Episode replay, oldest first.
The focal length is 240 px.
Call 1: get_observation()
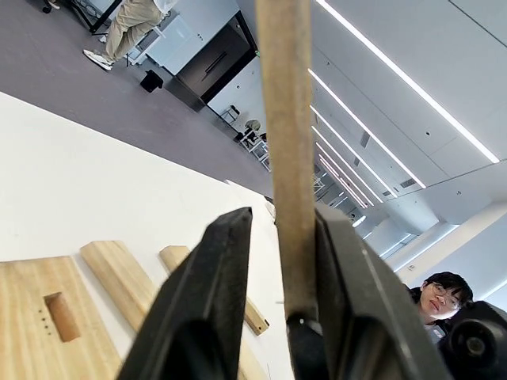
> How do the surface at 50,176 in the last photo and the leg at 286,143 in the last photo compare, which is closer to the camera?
The leg at 286,143 in the last photo
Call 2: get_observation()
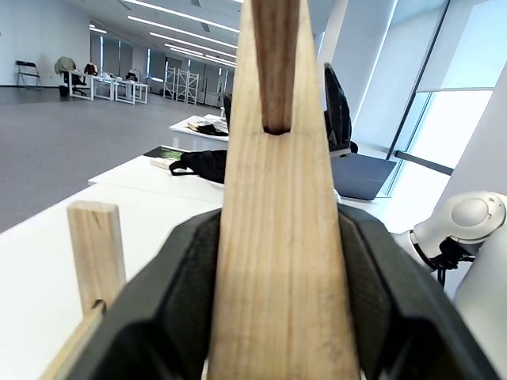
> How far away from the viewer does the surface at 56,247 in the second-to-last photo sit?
22.5 centimeters
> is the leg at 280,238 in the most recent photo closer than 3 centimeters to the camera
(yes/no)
No
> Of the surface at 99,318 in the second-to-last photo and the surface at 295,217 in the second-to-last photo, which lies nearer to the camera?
The surface at 295,217 in the second-to-last photo
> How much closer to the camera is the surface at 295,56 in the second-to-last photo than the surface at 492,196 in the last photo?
26.2 centimeters
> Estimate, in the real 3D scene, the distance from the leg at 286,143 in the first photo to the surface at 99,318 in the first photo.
20.9 centimeters
